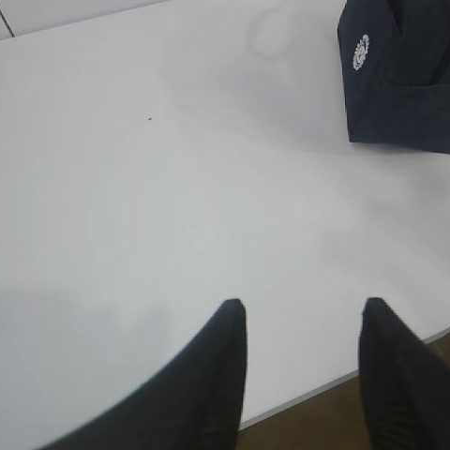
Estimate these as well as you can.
need to line the fingers up with the lunch bag at (427, 74), which way, left or right? Answer: right
Looking down the gripper's axis, how far ahead of the tips is the lunch bag at (427, 74)? Answer: approx. 32.0cm
